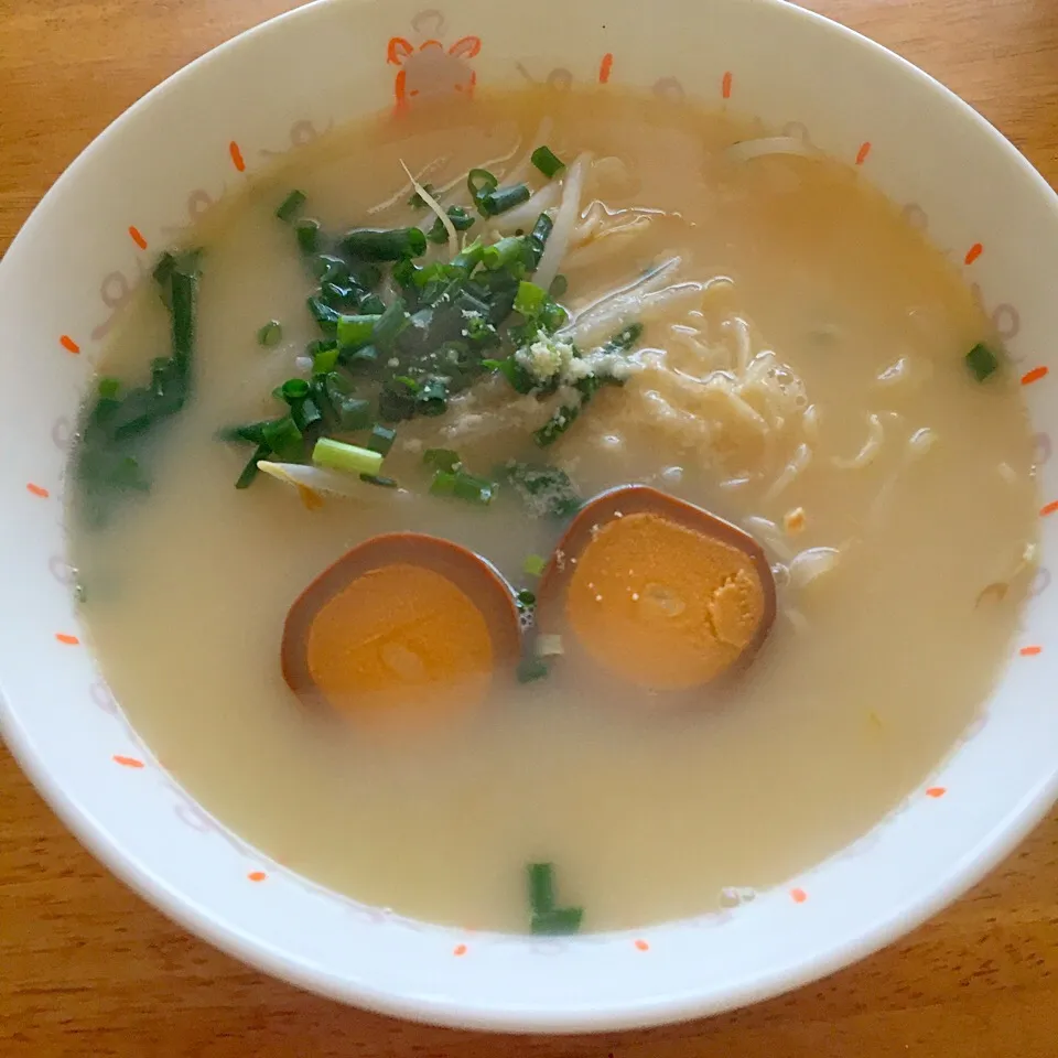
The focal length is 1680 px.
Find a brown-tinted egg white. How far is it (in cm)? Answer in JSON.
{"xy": [401, 632], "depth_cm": 29.3}
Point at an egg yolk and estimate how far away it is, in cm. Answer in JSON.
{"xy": [662, 602], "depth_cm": 29.5}
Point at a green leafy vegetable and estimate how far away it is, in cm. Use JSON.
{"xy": [139, 403], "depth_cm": 31.4}
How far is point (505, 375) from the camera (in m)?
0.31
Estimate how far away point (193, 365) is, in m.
0.32
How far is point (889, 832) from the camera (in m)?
0.29
